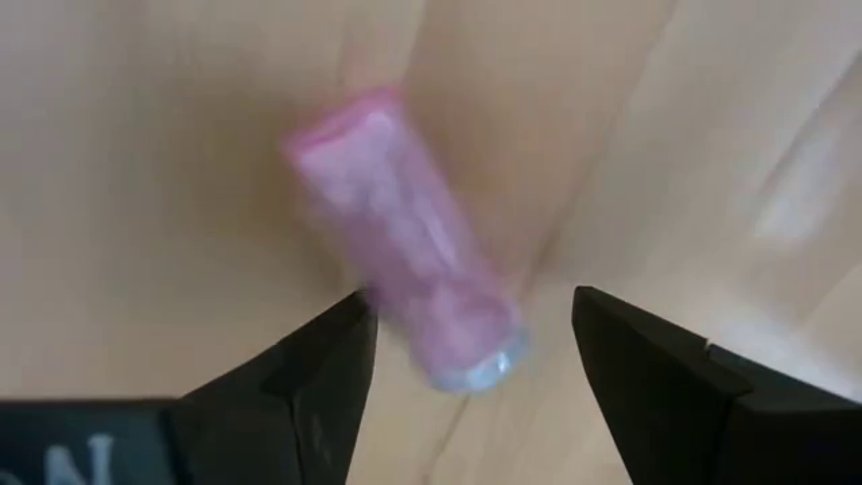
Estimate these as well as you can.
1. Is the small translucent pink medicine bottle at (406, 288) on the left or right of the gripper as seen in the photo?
left
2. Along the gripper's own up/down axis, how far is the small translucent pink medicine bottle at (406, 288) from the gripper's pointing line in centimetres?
up by 1.1
